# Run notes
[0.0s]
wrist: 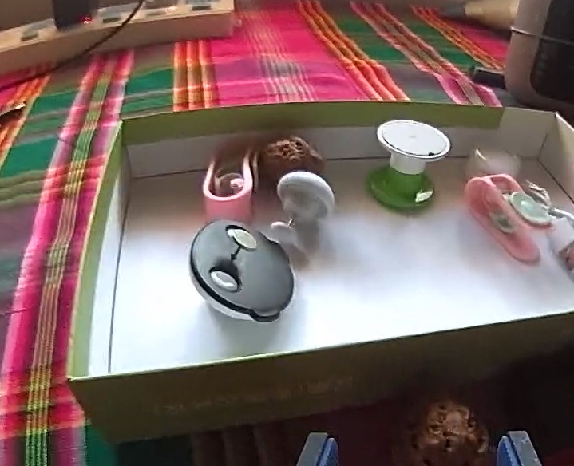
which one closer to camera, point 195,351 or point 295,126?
Point 195,351.

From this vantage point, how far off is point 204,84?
33.6 cm.

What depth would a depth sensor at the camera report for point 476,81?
37.3 cm.

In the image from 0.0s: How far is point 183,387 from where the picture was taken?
12.5 cm.

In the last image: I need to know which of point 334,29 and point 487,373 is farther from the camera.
Point 334,29.

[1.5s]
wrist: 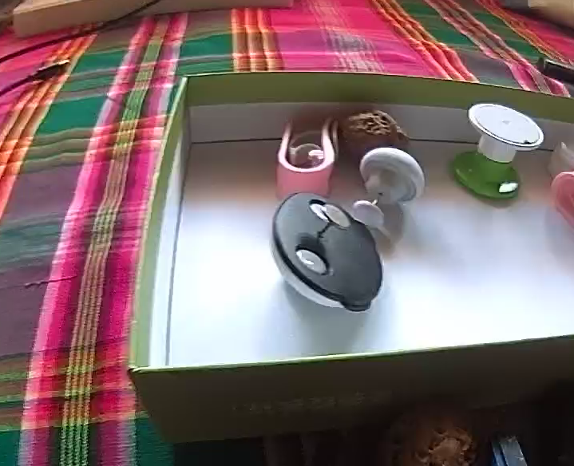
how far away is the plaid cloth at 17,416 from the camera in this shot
12.9 cm.

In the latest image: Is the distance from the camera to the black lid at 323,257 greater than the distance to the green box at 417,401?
Yep.

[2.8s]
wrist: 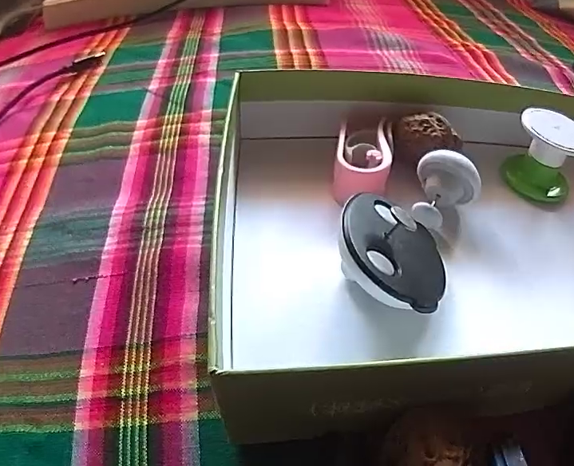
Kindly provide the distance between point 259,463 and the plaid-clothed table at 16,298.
11.0 cm.

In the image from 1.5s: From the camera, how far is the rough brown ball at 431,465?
9.7 cm.

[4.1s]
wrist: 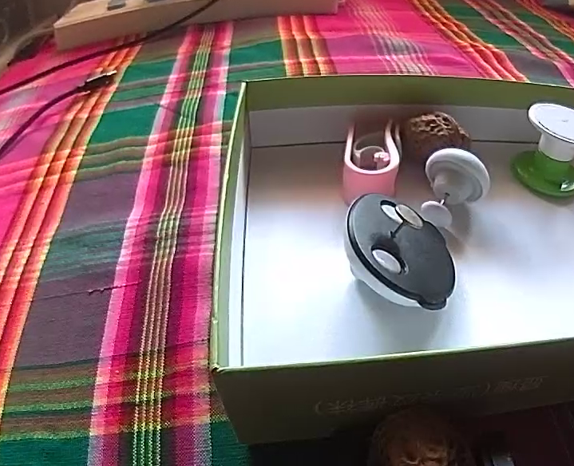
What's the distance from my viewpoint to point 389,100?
21.2 cm.

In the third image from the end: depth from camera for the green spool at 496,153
19.3 cm.

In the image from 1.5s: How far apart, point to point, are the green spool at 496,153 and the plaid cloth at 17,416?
20.4 cm.

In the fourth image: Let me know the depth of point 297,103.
21.3 cm.

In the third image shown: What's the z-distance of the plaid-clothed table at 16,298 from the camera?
16.2 cm.

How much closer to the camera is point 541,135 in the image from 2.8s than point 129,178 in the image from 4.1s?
4.4 cm.

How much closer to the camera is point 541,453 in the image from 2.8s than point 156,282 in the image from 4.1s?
5.6 cm.

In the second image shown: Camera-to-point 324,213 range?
15.9 cm.

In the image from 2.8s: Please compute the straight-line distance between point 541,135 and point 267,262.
12.1 cm.

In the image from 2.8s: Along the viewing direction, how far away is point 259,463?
12.0 cm.

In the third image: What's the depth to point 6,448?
12.2 cm.

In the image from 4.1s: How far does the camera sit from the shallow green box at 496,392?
11.0 cm.

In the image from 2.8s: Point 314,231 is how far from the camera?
18.0 cm.

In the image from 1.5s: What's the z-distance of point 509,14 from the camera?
47.3 cm.

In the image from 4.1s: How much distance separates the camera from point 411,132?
19.8 cm.

